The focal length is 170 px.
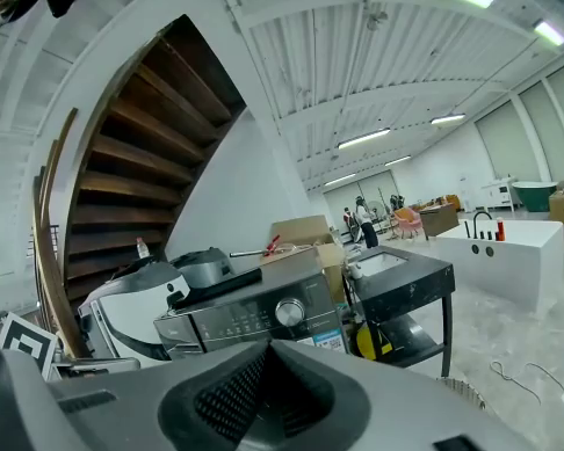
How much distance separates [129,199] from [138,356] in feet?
4.459

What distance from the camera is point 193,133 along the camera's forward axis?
1622mm

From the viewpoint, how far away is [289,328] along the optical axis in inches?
14.97

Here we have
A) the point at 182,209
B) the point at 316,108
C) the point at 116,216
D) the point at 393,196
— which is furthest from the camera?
the point at 393,196

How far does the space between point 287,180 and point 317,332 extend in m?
1.977

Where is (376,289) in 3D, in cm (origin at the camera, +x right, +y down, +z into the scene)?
(48.9, 31.1, 80.7)

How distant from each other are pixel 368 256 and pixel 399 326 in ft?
2.076

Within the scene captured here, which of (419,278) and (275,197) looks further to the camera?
(275,197)

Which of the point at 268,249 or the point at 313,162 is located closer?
the point at 268,249

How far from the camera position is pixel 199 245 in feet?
6.397

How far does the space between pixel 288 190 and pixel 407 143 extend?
517.1 centimetres

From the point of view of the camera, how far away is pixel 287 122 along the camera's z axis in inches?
102.62

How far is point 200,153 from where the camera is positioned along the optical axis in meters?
1.827

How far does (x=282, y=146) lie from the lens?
2572mm

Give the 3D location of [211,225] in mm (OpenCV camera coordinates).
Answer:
(-814, -13, 1954)

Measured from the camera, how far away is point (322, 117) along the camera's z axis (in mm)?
2630

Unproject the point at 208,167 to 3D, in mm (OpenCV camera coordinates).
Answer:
(-860, -710, 1971)

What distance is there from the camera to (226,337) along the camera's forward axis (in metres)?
0.402

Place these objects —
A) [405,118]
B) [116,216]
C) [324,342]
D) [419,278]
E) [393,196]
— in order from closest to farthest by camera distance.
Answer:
[324,342] → [419,278] → [116,216] → [405,118] → [393,196]

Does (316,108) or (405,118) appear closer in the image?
(316,108)

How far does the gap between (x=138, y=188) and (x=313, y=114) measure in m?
2.599

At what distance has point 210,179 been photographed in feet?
6.463

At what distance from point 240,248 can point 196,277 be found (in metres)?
0.676
